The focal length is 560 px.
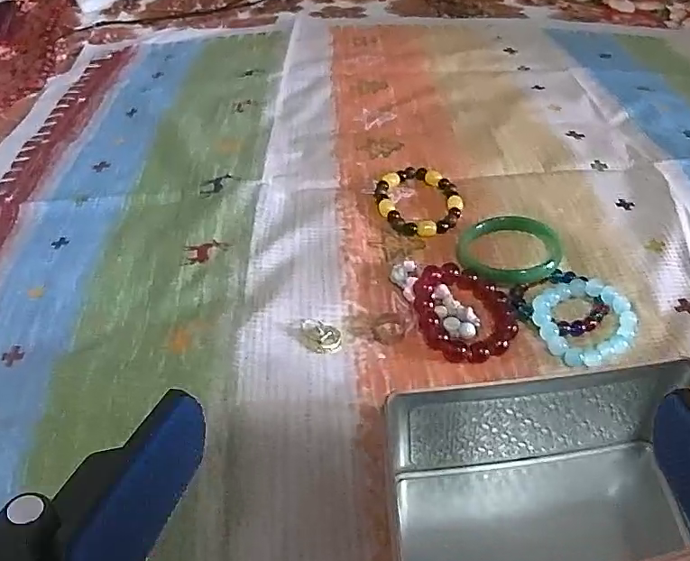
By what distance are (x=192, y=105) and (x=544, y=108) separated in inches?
15.17

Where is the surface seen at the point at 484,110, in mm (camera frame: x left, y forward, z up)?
(-142, 540, 176)

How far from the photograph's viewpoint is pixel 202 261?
38.8 cm

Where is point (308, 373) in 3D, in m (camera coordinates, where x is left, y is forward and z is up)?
(0.022, 0.313, -0.053)

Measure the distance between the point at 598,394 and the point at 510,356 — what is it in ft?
0.30

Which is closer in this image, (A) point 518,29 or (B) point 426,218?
(B) point 426,218

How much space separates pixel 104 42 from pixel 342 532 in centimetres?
82.5

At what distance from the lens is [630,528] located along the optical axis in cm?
22.1

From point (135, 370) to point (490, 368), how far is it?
0.21 m

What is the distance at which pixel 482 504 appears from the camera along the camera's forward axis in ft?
0.80

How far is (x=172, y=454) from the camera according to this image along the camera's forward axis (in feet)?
0.34

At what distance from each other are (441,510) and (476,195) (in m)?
0.27

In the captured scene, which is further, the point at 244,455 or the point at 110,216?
the point at 110,216

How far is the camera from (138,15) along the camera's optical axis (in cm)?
84.8

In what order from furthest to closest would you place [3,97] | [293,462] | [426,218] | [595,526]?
[3,97], [426,218], [293,462], [595,526]

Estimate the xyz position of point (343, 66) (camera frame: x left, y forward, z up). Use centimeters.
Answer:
(0.7, 63.9, 25.9)

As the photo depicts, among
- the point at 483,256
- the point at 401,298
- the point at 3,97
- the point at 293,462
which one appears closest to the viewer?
the point at 293,462

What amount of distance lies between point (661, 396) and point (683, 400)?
15.8cm

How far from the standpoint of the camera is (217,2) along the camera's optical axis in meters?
0.86

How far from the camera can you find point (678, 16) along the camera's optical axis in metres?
0.81

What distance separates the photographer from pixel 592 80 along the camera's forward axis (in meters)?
0.60

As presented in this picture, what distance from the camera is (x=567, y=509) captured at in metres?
0.24

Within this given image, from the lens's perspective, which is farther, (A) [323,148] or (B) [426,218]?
(A) [323,148]
